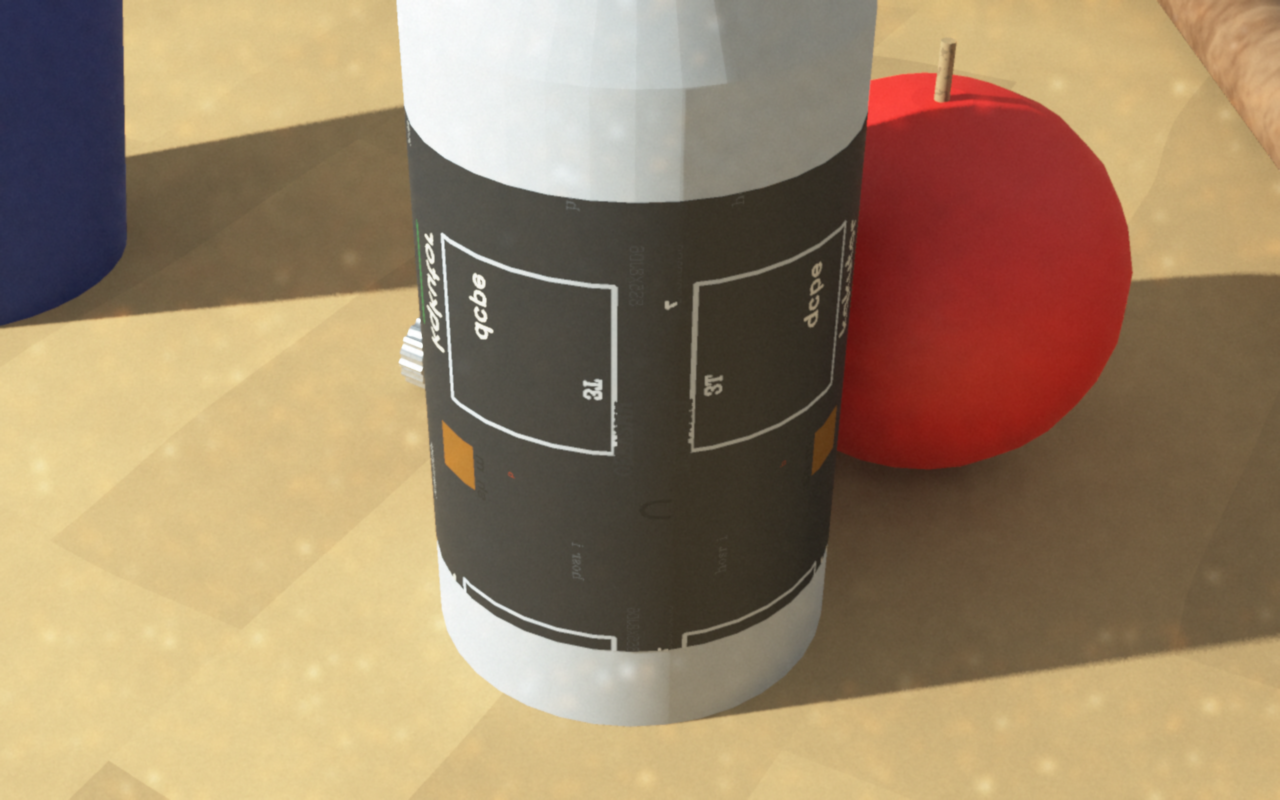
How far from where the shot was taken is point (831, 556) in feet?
0.943

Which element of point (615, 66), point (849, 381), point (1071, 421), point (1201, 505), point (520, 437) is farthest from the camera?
point (1071, 421)

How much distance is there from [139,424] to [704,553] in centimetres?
12.8

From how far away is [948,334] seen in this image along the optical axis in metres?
0.268

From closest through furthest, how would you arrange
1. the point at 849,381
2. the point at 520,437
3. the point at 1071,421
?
the point at 520,437
the point at 849,381
the point at 1071,421

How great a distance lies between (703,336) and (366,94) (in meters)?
0.237

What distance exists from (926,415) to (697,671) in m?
0.058

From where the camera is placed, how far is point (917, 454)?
11.27 inches

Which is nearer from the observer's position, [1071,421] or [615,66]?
[615,66]

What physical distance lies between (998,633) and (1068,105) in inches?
7.81

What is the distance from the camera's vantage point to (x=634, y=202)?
0.205 metres

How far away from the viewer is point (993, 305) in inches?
10.50

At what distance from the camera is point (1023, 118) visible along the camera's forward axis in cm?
28.0

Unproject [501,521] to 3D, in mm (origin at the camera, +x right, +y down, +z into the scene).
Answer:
(-19, 17, 241)

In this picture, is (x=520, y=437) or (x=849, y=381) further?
(x=849, y=381)

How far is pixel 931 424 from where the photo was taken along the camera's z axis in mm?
278

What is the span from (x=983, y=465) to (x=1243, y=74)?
0.503 feet

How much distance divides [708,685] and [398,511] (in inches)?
2.77

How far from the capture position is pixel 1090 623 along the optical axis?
275mm

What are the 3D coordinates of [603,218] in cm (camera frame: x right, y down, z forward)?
(-0.4, -2.2, 20.7)

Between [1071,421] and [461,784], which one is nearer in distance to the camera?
[461,784]

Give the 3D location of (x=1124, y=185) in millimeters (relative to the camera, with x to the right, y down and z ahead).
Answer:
(111, -49, 396)

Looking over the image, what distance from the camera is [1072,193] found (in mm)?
274
